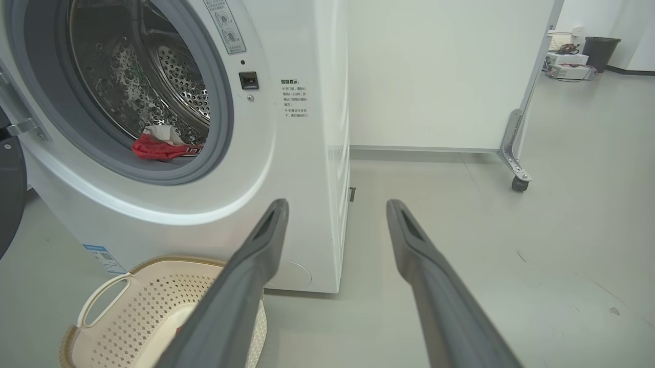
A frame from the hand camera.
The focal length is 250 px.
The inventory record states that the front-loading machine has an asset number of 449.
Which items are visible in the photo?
A washing machine, red and white fabric, a perforated basket, a white panel on a caster, a dark bin and gripper fingers.

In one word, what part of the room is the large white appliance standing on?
Floor

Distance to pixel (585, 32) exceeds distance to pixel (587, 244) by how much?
158.5 centimeters more distance.

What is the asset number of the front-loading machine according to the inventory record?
Asset number 449.

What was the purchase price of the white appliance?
The photo cannot show that.

